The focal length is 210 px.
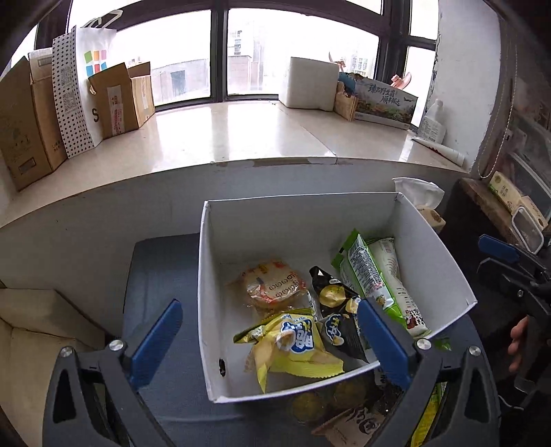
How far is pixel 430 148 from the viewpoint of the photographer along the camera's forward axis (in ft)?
1.638

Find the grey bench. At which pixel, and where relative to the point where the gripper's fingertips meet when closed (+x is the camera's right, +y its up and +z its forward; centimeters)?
(154,274), offset (-18.8, -2.4, 17.0)

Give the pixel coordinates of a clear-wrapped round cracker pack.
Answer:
(272, 285)

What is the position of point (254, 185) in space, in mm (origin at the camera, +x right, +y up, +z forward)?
(-27, 83, 328)

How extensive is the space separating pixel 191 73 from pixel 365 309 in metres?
0.867

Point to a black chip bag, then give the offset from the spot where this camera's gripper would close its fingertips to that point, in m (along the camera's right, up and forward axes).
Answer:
(339, 320), offset (0.071, -0.051, 0.073)

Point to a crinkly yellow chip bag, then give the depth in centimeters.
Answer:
(293, 344), 16.2 centimeters

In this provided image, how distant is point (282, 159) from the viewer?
1.018 ft

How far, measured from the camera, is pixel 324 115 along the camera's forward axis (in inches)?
21.60

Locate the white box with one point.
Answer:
[207, 292]

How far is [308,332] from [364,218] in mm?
201

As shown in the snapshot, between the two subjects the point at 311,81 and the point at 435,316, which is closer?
the point at 435,316

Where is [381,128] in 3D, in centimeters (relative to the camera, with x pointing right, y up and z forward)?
(35.2, 35.2, 54.7)

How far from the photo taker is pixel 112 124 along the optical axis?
40.5cm

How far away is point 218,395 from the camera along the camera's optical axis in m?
0.118

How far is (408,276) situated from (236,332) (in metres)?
0.267

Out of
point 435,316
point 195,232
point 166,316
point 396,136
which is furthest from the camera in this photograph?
point 396,136

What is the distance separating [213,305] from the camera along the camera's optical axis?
0.212 metres

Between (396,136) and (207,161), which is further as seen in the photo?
(396,136)

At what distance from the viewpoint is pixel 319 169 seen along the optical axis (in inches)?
13.21

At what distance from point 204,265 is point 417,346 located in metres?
0.179

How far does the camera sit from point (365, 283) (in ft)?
0.809
